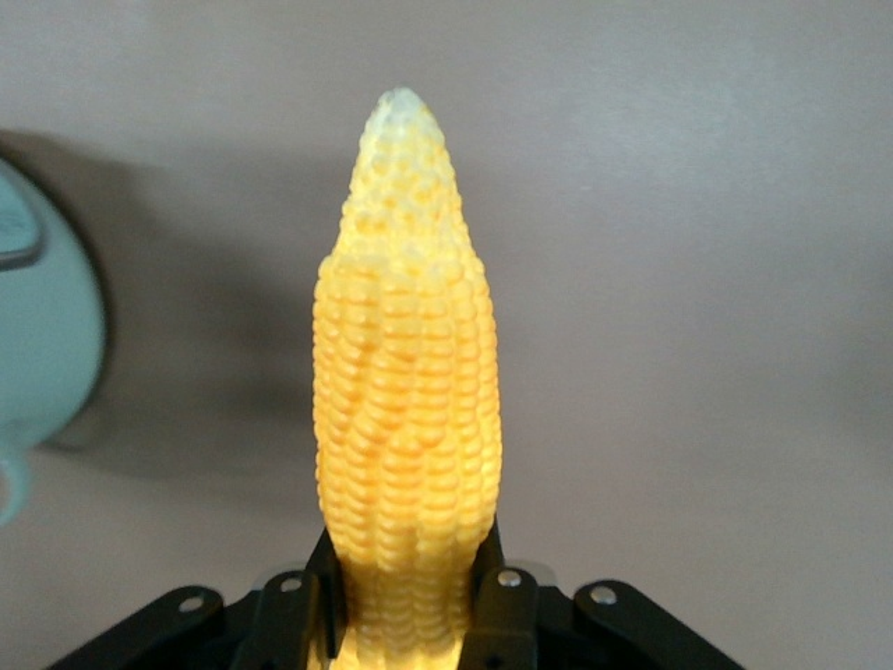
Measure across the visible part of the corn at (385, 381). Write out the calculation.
Physical size ~ 3.9 cm
Edges: (315, 385), (496, 375)
Size in pixels = sqrt((496 - 315)**2 + (385 - 375)**2) = 181 px
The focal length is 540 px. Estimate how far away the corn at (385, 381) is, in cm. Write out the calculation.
Depth = focal length * physical size / size in pixels = 540 * 3.9 / 181 = 11.6 cm
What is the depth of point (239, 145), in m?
0.361
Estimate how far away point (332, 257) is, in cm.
10.9
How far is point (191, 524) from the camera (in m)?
0.467
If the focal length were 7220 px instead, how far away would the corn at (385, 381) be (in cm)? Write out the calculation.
Depth = focal length * physical size / size in pixels = 7220 * 3.9 / 181 = 155.6 cm
